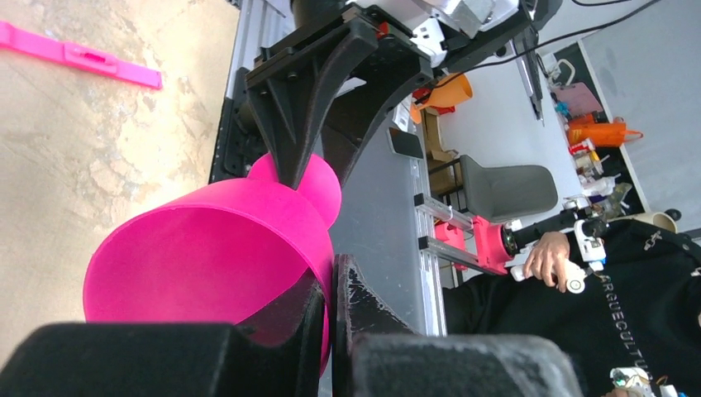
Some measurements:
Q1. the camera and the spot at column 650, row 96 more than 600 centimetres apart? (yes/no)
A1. no

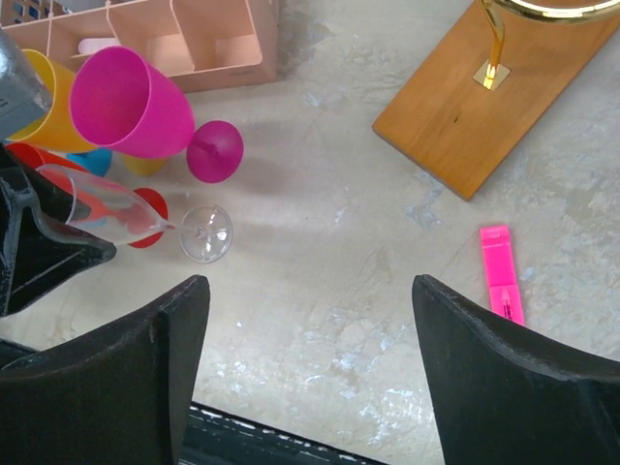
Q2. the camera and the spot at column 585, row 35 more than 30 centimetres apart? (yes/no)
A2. yes

